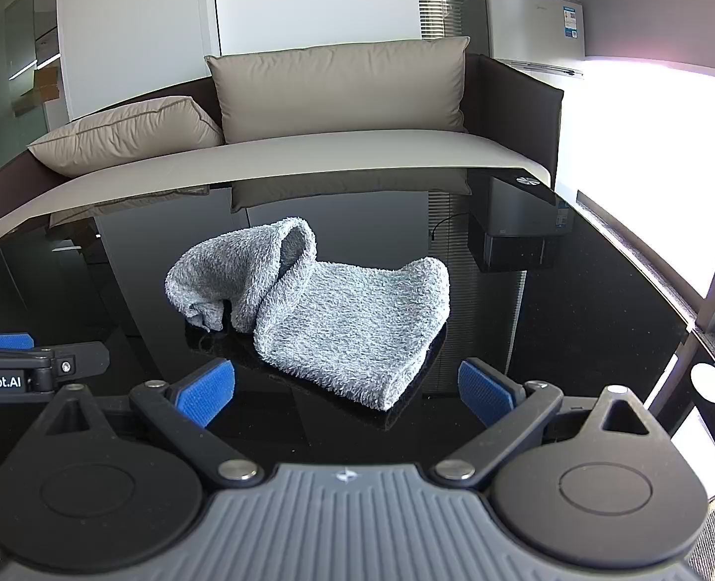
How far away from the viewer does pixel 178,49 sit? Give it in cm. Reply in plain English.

Seen from the camera, pixel 178,49 lies at a depth of 132 centimeters.

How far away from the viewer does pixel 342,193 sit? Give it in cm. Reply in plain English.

Seen from the camera, pixel 342,193 lies at a depth of 51 centimeters.

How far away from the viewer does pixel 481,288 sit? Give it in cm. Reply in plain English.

Seen from the camera, pixel 481,288 lies at a depth of 29 centimeters.

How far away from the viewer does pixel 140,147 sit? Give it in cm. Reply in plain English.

Seen from the camera, pixel 140,147 lies at a depth of 118 centimeters.

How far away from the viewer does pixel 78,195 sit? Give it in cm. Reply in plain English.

Seen from the camera, pixel 78,195 lies at a depth of 92 centimeters.

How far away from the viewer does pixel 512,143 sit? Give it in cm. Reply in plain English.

Seen from the camera, pixel 512,143 lies at a depth of 100 centimeters.

